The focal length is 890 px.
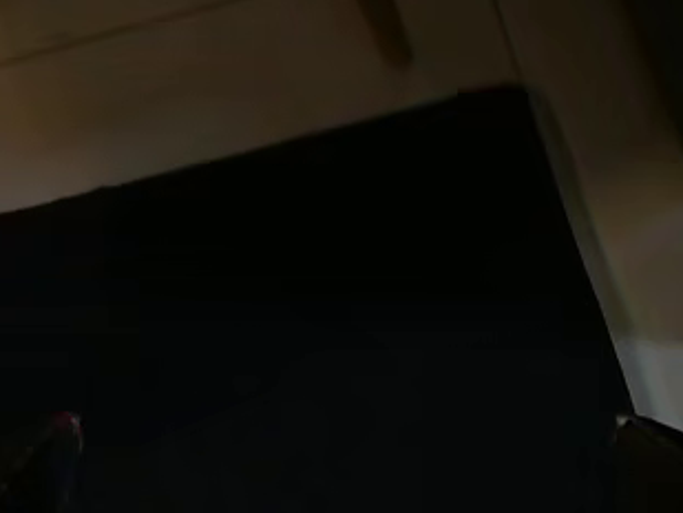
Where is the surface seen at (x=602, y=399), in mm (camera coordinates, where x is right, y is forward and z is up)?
(192, 657, -106)

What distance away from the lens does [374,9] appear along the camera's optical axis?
793 millimetres

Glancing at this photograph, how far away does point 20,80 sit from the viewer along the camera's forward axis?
821 mm

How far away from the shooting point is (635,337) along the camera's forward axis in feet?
2.22

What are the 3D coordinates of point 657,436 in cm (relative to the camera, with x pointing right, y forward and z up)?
(3.6, 10.1, -2.0)

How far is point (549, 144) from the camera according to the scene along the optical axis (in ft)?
2.46

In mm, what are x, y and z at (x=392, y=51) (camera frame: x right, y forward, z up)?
(42, 779, 173)

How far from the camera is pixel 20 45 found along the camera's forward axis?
0.83 m

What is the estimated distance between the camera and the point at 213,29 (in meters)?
0.82

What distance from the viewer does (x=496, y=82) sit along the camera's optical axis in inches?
29.97

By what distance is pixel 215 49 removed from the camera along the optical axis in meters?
0.82

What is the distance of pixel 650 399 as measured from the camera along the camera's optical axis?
65.7cm
